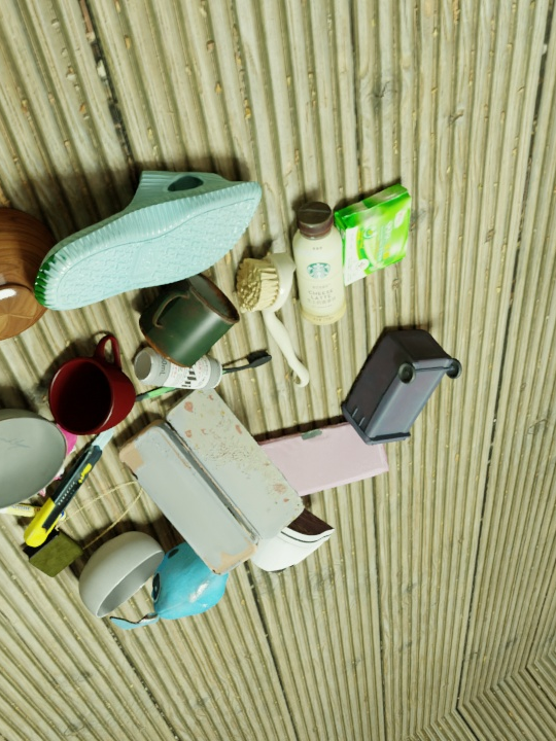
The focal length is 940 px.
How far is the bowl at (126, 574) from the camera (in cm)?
133.4
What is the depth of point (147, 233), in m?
0.904
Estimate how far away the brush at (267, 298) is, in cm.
116.0
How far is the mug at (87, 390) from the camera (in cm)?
107.0
